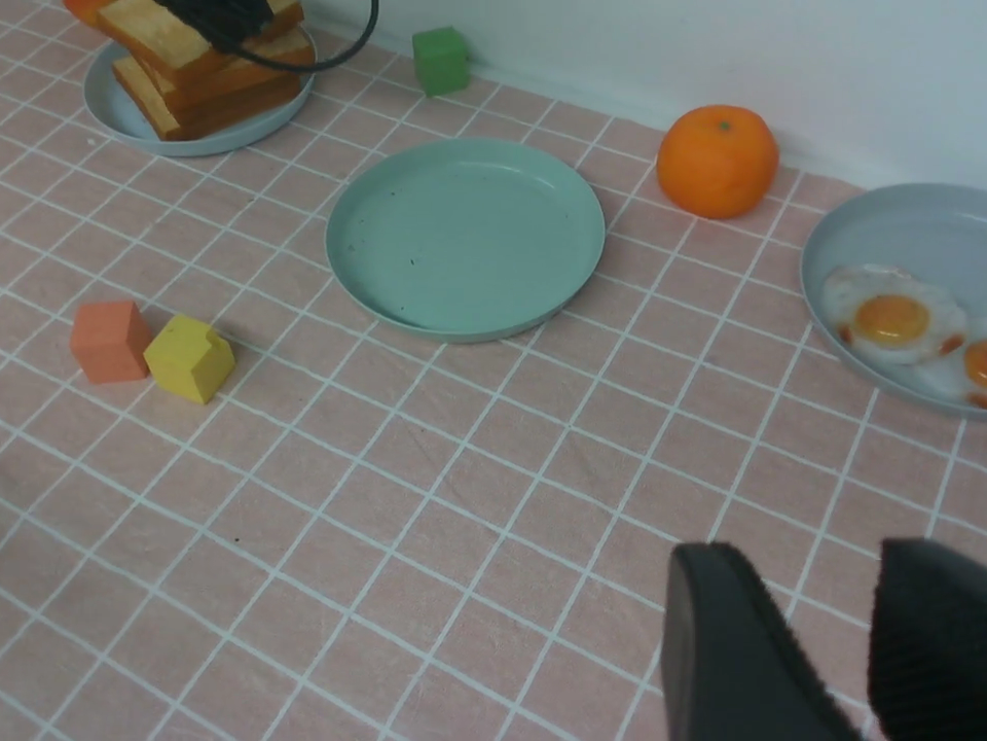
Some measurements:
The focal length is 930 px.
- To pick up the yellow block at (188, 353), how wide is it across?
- 5 centimeters.
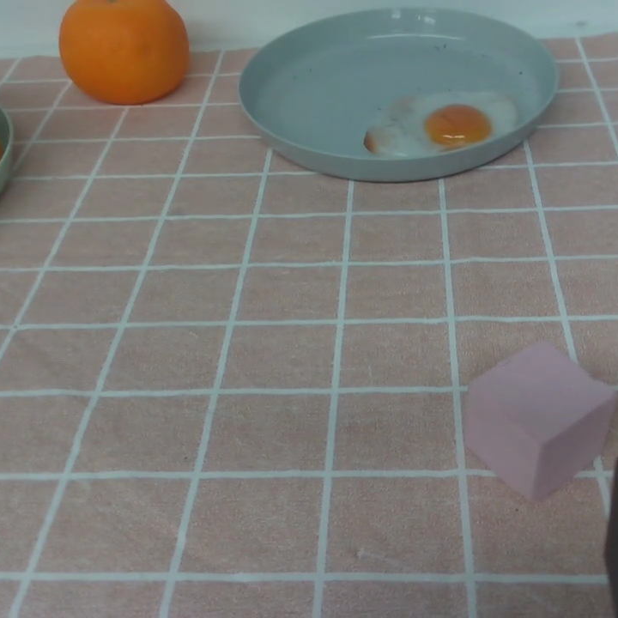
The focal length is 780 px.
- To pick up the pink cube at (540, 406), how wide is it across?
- 5 centimeters.
